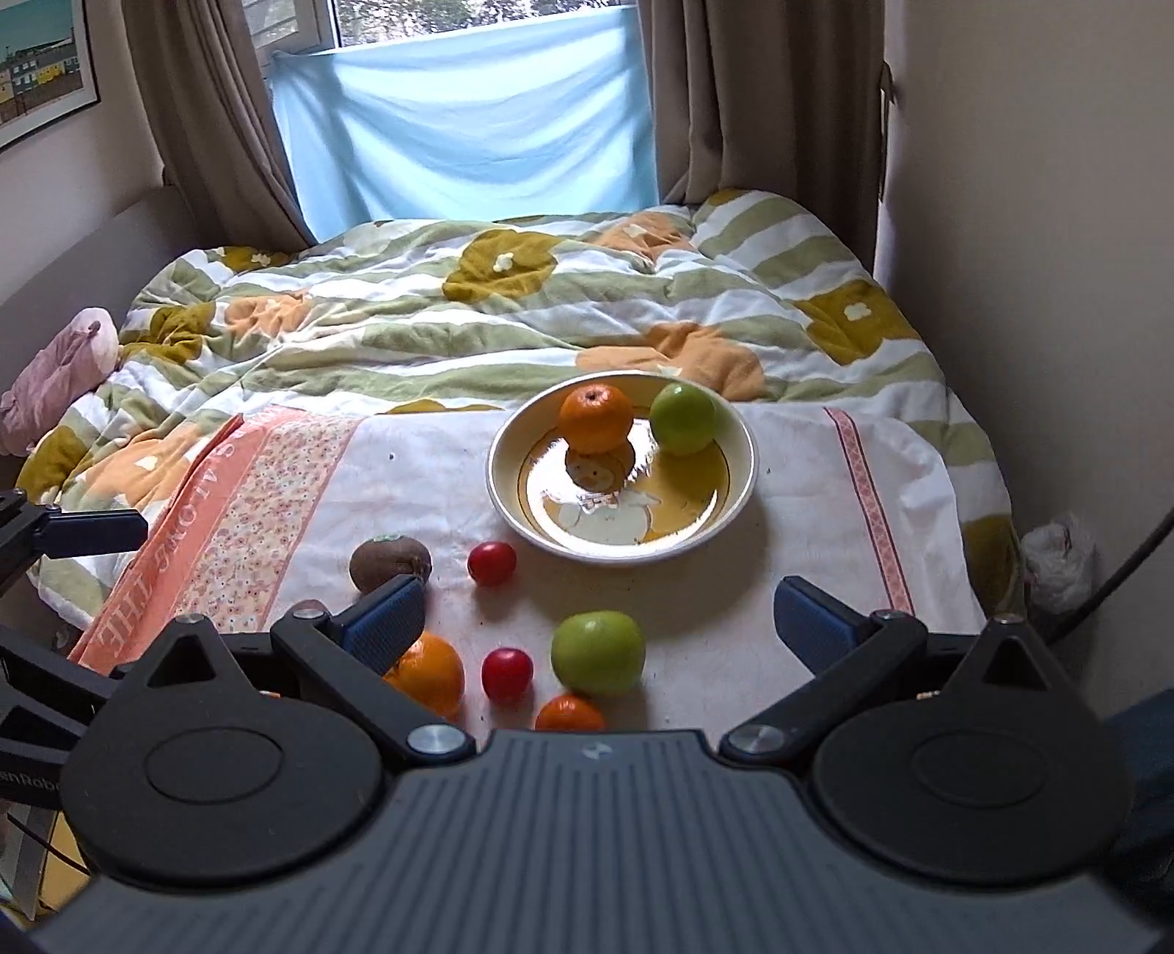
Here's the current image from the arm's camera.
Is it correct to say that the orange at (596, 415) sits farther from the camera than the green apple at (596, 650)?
yes
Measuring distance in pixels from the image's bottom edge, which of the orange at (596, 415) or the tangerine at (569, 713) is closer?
the tangerine
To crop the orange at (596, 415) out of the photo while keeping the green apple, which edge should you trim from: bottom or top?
top
